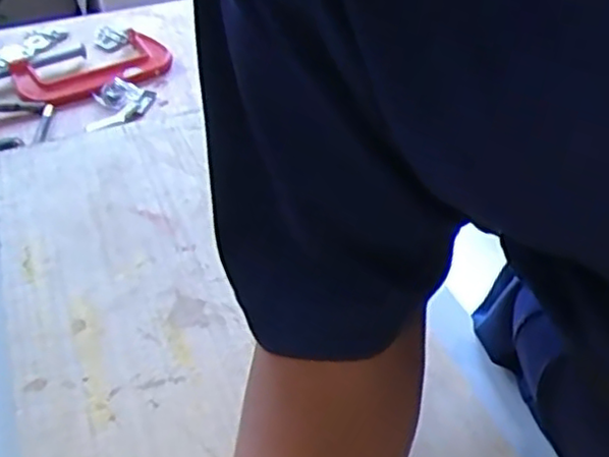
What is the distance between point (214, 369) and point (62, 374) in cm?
9.6

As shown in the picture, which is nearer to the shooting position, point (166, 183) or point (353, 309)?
point (353, 309)

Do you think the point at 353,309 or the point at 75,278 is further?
the point at 75,278

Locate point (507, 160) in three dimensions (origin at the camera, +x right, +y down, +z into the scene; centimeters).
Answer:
(7.0, -2.3, 24.0)

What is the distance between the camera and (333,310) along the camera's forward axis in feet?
1.072

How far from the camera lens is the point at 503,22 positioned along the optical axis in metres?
0.221

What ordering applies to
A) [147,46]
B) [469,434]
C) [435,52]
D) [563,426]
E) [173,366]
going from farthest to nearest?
1. [147,46]
2. [173,366]
3. [469,434]
4. [563,426]
5. [435,52]

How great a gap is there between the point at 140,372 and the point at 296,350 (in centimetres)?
15.5

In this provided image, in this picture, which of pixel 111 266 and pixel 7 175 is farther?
pixel 7 175

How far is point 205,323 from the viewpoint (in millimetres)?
478

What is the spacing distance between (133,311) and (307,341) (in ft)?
0.623

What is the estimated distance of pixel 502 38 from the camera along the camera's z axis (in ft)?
0.728

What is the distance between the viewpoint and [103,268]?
1.691 feet

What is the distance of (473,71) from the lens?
0.737 ft

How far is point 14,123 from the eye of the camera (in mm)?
721

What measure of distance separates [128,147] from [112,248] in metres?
0.133

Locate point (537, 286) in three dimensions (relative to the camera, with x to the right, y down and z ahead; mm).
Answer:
(104, 26, 313)

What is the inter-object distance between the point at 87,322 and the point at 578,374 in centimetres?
31.5

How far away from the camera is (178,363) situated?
0.453 meters

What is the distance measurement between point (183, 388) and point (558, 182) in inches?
11.16

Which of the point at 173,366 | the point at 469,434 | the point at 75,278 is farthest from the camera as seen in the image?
the point at 75,278

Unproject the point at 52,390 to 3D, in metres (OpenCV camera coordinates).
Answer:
(-0.158, 0.102, 0.439)

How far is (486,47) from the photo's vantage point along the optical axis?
0.223 metres
